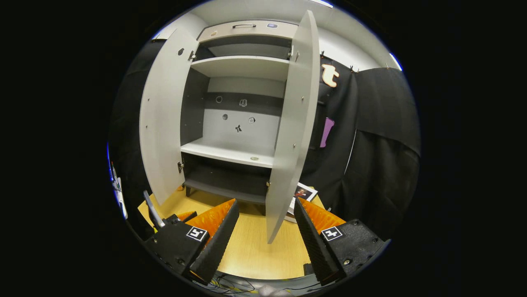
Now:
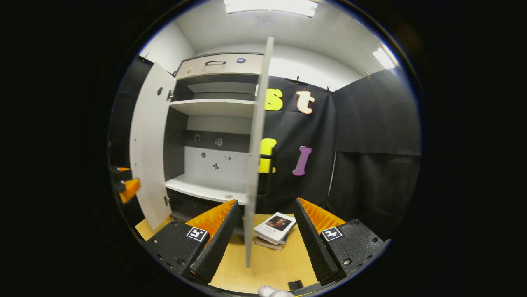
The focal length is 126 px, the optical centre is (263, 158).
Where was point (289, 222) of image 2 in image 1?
[309, 193]
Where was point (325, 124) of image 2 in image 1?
[348, 100]
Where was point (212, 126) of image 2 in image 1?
[237, 88]
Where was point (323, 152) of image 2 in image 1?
[345, 127]
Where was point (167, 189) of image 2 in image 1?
[182, 154]
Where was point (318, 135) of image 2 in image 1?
[341, 110]
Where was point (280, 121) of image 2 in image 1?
hidden
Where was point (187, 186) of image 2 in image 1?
[207, 149]
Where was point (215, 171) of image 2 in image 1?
[237, 133]
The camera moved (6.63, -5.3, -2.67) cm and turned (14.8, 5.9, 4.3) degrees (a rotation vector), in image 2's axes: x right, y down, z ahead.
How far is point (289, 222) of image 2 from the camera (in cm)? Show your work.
Same point in image 1: (309, 193)
Lens distortion: too large to triangulate
Depth by eye: about 62.9 cm
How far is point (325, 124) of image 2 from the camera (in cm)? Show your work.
Same point in image 1: (348, 100)
Lens distortion: too large to triangulate
Depth by eye: about 108.9 cm
